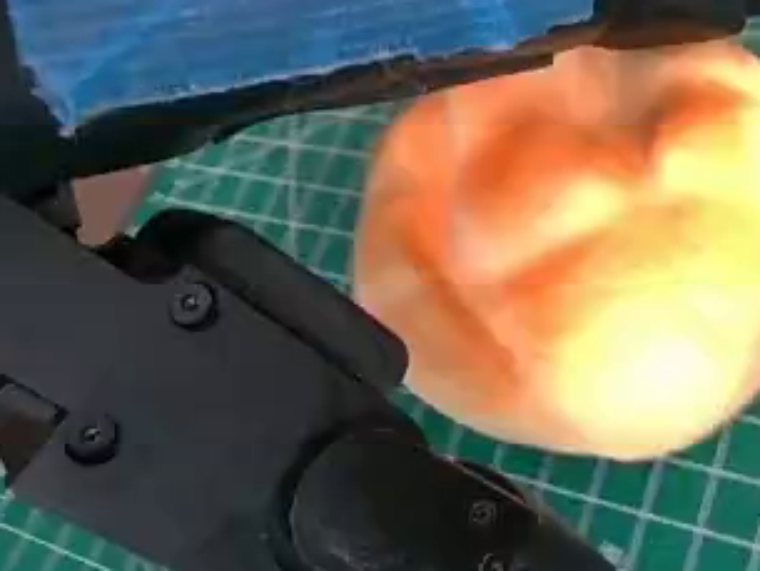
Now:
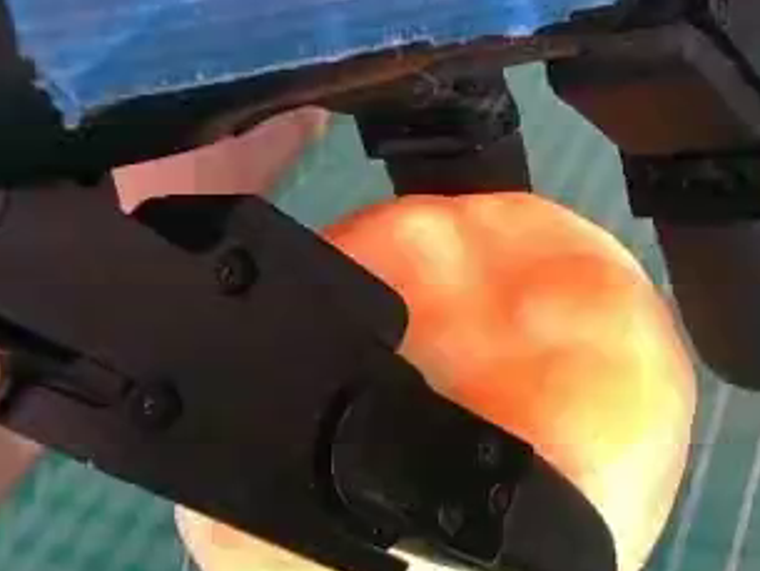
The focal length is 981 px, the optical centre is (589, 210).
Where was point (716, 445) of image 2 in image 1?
out of view
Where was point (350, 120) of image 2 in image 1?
out of view
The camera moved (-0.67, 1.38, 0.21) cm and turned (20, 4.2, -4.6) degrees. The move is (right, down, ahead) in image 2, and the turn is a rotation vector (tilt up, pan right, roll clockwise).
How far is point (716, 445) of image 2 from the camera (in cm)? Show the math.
In image 1: out of view, so can't triangulate
Depth by eye ≈ 17.5 cm
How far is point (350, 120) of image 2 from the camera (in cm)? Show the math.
In image 1: out of view, so can't triangulate
Depth by eye ≈ 29.4 cm
